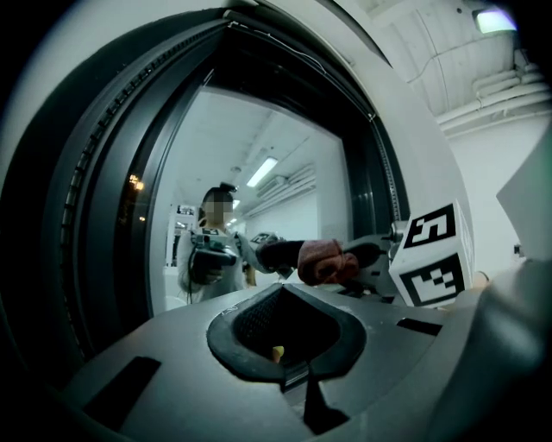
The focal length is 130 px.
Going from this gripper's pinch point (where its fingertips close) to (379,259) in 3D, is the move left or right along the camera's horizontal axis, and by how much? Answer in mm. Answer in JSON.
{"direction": "right", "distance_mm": 114}

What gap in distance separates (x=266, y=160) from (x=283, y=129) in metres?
0.546

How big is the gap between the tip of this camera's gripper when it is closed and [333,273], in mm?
58

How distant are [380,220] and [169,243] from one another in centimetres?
614.1

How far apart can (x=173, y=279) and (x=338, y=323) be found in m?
3.081

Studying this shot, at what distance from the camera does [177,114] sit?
195 mm

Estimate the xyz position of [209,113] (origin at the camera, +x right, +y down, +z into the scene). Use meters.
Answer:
(-0.976, -1.511, 1.421)

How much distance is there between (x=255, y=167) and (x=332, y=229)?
2253 mm

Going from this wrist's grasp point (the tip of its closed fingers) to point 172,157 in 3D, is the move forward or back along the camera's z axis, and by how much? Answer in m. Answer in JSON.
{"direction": "forward", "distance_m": 0.148}

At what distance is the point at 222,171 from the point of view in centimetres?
285.4

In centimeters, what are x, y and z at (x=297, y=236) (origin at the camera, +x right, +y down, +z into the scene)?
(47.7, 40.6, 320.2)

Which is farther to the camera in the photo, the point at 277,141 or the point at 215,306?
the point at 277,141

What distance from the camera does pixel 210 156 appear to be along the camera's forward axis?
234.0 centimetres

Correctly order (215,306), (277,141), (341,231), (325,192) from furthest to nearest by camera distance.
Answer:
1. (277,141)
2. (325,192)
3. (341,231)
4. (215,306)

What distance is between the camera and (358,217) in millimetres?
510

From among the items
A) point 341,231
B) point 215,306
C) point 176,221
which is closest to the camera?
point 215,306

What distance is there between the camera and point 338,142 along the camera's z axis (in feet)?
2.050

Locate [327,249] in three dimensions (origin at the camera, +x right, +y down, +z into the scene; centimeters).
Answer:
(5.3, 3.1, 13.3)

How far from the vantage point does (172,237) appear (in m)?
4.372

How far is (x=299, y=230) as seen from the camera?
3.136m

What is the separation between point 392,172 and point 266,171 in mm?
2210

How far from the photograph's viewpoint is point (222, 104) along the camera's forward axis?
4.292ft

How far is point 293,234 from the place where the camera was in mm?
3311

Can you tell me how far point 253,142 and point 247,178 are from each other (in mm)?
1006

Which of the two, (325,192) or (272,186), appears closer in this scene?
(325,192)

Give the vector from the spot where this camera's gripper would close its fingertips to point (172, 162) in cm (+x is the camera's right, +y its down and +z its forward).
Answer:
(-28.4, -20.3, 16.0)
